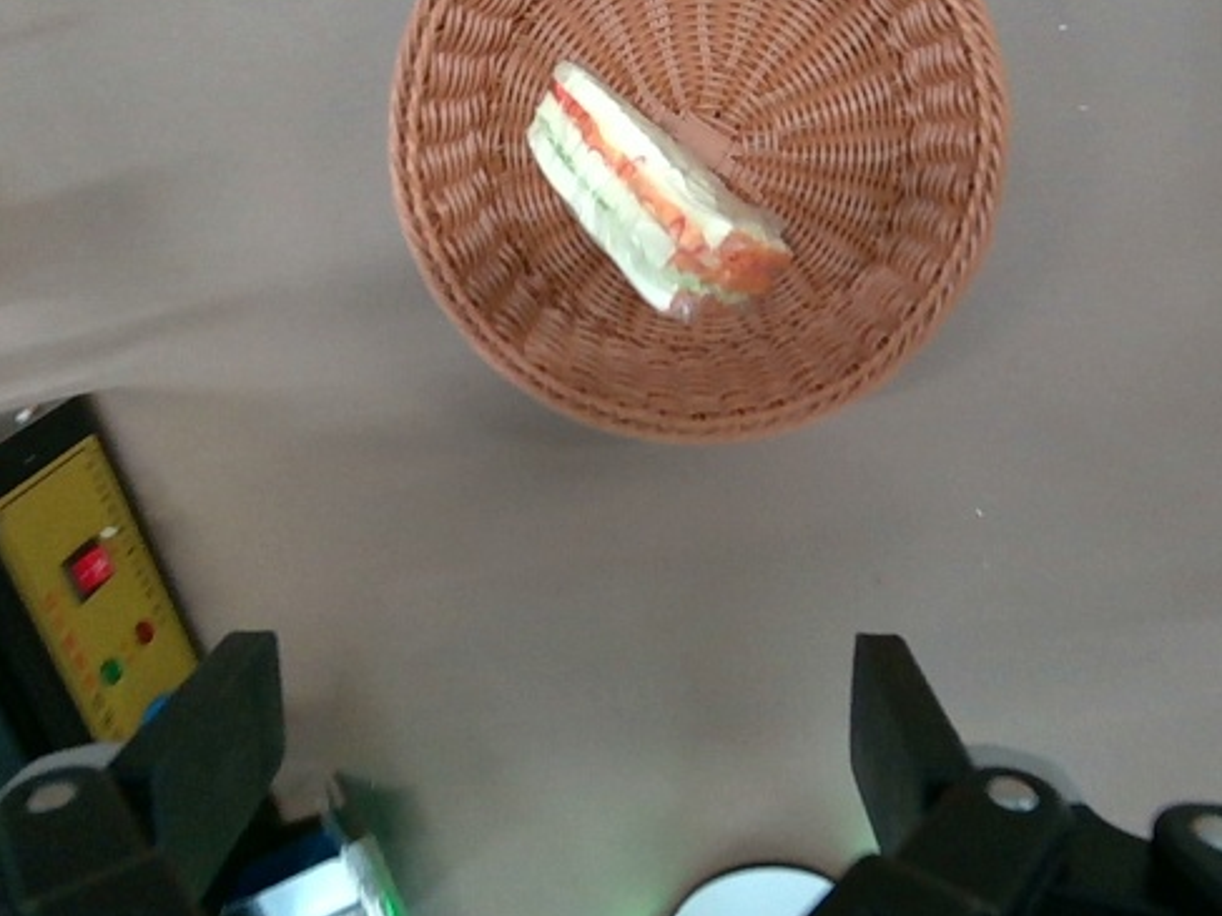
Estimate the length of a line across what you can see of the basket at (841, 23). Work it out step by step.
Physical size ≈ 28.8 cm
Opposite edges: (390, 129), (1004, 129)
Apparent size = 1004 - 390 = 614 px
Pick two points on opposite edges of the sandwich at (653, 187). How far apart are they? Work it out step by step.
Physical size ≈ 5.6 cm
Opposite edges: (602, 250), (684, 152)
Apparent size = sqrt((684 - 602)^2 + (250 - 152)^2) = 128 px
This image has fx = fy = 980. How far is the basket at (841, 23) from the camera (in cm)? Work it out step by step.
Distance = focal length * physical size / apparent size = 980 * 28.8 / 614 = 46.0 cm
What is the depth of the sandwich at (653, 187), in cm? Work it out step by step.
Distance = focal length * physical size / apparent size = 980 * 5.6 / 128 = 42.9 cm
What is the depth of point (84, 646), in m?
0.513
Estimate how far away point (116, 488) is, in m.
0.568
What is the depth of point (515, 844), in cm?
66.0
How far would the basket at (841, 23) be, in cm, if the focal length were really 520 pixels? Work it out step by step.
Distance = focal length * physical size / apparent size = 520 * 28.8 / 614 = 24.4 cm
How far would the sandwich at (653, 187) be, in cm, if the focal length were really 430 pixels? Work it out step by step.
Distance = focal length * physical size / apparent size = 430 * 5.6 / 128 = 18.8 cm
